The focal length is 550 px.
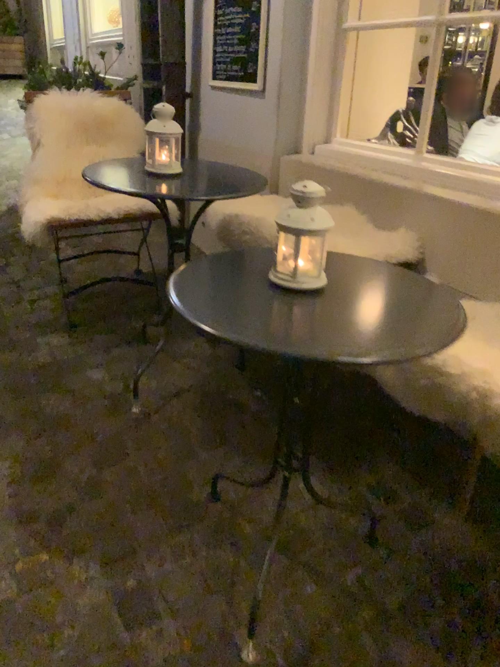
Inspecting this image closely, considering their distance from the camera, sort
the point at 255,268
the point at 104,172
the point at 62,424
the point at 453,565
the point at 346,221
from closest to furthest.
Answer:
the point at 255,268 → the point at 453,565 → the point at 104,172 → the point at 62,424 → the point at 346,221

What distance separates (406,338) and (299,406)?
1.31 ft

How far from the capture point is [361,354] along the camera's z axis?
88cm

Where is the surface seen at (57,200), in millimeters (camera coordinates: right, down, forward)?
(-794, -520, 2293)

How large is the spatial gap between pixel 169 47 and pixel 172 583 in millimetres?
2602

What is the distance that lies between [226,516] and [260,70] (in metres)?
1.88

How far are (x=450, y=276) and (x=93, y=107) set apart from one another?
1679mm

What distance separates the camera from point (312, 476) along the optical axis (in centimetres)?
167

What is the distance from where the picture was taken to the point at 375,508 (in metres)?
1.58

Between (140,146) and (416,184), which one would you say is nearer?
(416,184)

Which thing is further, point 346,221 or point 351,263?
point 346,221

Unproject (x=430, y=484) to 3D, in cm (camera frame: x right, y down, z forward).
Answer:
(54, 48, 166)

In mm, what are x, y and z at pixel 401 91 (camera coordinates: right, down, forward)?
(720, -1113, 2621)

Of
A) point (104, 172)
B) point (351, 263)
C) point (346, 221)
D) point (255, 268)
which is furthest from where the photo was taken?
point (346, 221)

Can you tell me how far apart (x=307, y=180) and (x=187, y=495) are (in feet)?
4.41

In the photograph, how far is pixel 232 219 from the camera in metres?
2.14

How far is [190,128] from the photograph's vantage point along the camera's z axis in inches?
115

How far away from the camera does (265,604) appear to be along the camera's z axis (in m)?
1.33

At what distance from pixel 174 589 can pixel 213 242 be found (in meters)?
1.15

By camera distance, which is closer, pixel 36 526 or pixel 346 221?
pixel 36 526

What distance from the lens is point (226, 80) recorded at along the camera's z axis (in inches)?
107

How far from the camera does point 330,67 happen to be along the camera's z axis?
92.3 inches

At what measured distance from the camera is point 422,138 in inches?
80.8
